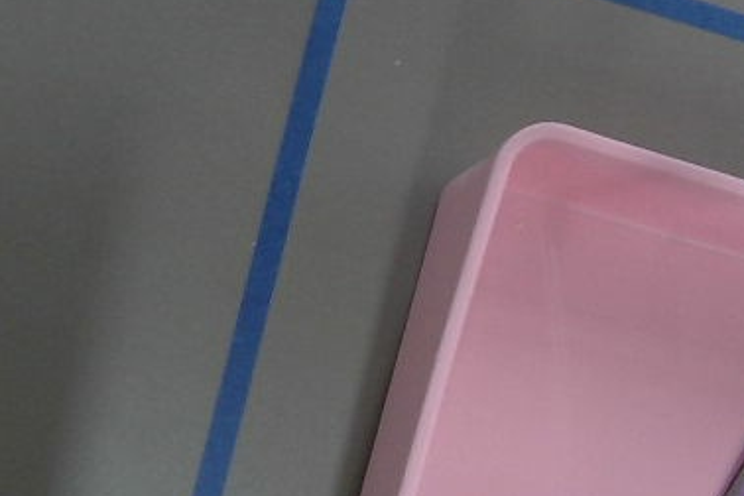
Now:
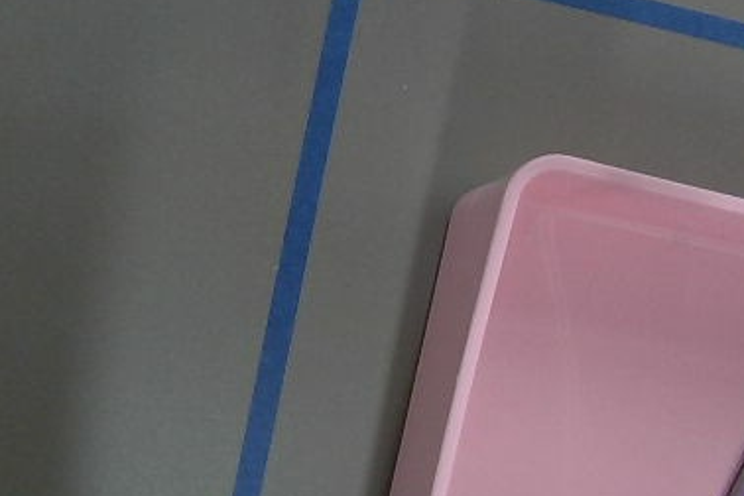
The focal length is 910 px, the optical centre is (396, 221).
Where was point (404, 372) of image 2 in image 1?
[383, 361]
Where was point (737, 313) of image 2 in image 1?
[734, 317]
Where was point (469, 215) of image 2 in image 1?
[457, 193]
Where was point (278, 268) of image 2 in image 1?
[256, 245]
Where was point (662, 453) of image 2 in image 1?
[650, 460]
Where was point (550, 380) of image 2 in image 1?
[536, 377]
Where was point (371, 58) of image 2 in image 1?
[363, 30]
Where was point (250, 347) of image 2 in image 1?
[223, 326]
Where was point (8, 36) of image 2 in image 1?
out of view
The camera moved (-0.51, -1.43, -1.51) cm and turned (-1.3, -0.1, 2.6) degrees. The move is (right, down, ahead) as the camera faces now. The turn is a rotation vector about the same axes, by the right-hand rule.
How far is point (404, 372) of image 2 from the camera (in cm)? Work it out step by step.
In image 1: (383, 361)
Lens distortion: small
With the camera's turn undone = (383, 361) rotated by (1.3, 0.1, -2.6) degrees = (391, 340)
Parallax in y = 340 - 372 = -32 px
Pixels from centre = 340 - 221 = 119 px
Depth = (focal length × move down - pixels from centre × move ahead) / parallax = (910 × (-1.43) - 119 × (-1.51)) / (-32) = (-1301.3 - (-179.69)) / (-32) = -1121.61 / (-32) = 35.1 cm
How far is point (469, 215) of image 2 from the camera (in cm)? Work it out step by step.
In image 1: (457, 193)
Lens distortion: small
With the camera's turn undone = (457, 193) rotated by (1.3, 0.1, -2.6) degrees = (457, 170)
Parallax in y = 170 - 215 = -45 px
Pixels from centre = 170 - 221 = -51 px
Depth = (focal length × move down - pixels from centre × move ahead) / parallax = (910 × (-1.43) - (-51) × (-1.51)) / (-45) = (-1301.3 - 77.01) / (-45) = -1378.31 / (-45) = 30.6 cm
